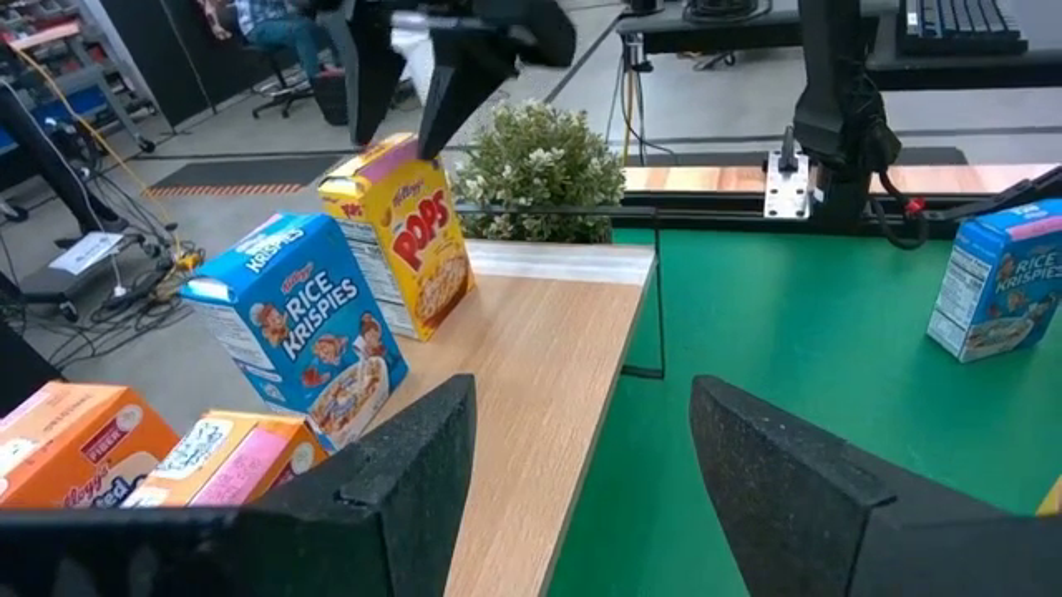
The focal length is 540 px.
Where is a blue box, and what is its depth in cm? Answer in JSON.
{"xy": [1001, 289], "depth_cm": 40.9}
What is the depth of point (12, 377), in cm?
181.2
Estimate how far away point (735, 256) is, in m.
0.629
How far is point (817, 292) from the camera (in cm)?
55.6
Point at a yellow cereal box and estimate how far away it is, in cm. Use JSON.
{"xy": [385, 191], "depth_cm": 32.5}
